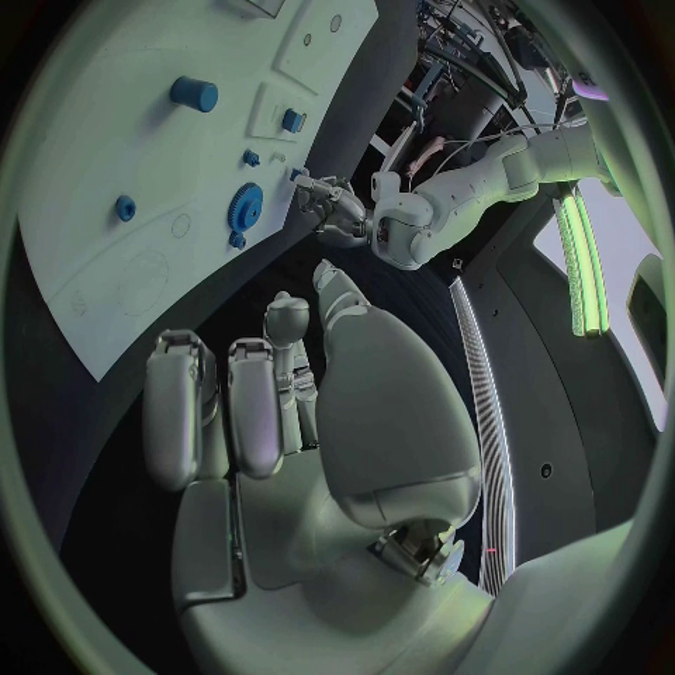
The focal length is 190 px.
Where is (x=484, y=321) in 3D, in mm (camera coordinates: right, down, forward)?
(1812, -159, 1825)

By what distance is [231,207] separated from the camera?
201 mm

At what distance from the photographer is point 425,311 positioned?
65.13 inches

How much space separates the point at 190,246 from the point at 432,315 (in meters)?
1.937

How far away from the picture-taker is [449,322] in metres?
1.967

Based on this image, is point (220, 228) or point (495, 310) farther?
point (495, 310)

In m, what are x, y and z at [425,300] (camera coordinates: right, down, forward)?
(0.950, -0.308, 1.782)

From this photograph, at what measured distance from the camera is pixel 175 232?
0.468 ft

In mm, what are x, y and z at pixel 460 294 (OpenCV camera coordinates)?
(1901, -514, 2404)

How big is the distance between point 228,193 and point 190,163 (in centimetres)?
7.3

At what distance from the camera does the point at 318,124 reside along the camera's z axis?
0.796 feet

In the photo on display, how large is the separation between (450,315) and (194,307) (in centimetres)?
254.4

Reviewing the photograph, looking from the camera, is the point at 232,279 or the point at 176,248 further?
the point at 232,279

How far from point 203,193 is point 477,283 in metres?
3.095

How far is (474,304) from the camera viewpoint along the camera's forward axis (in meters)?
2.122

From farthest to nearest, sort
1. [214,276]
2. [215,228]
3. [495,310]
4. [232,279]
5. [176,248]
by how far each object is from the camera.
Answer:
[495,310] > [232,279] > [214,276] > [215,228] > [176,248]

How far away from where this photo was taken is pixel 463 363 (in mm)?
1723

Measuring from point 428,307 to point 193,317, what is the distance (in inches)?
75.54

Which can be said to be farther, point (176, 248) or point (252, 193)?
point (252, 193)

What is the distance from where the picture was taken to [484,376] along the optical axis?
4.875ft

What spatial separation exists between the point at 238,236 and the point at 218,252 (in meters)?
0.034

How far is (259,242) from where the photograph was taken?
0.359 metres

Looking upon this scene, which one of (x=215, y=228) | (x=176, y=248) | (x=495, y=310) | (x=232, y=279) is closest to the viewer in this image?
(x=176, y=248)
